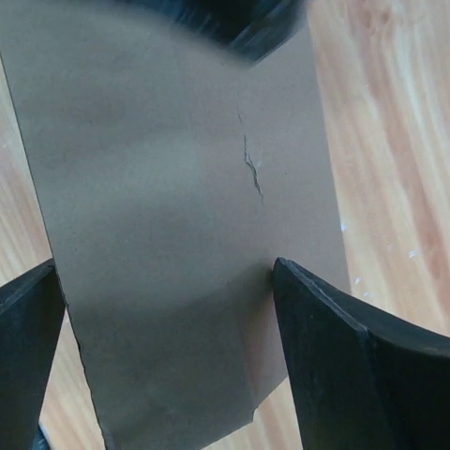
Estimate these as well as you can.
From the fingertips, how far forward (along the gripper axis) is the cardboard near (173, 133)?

2.0 cm

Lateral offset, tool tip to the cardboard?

Right: 0.8 cm

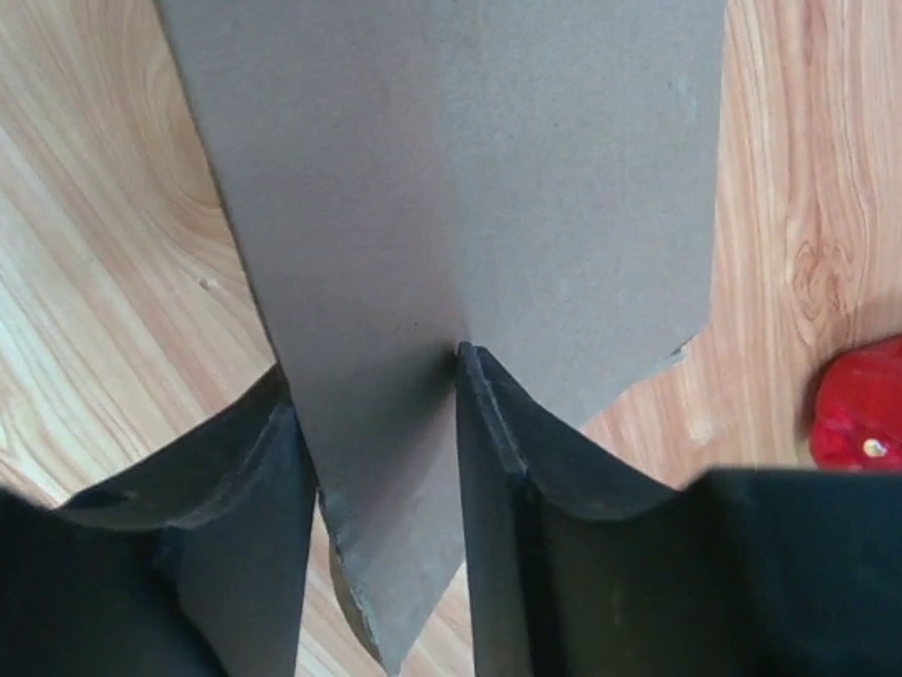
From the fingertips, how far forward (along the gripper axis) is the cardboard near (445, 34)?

2.7 cm

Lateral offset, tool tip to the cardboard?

Right: 1.6 cm

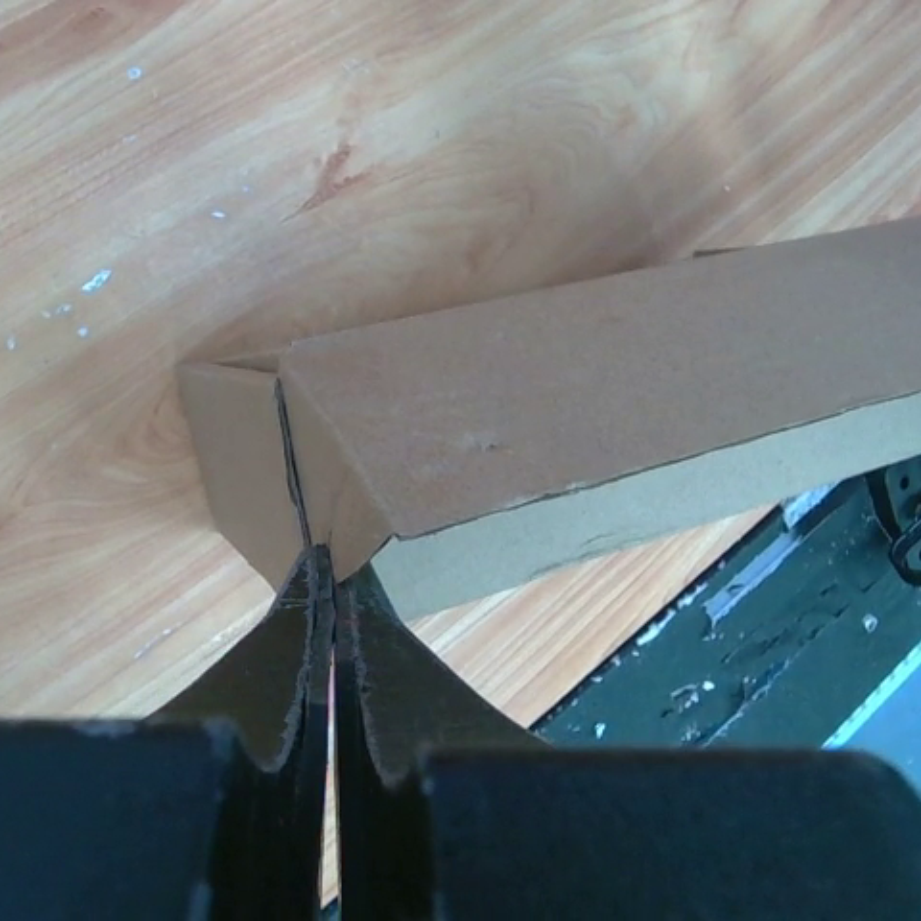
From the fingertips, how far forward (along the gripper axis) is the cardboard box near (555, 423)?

1.8 cm

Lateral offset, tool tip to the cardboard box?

Right: 3.9 cm

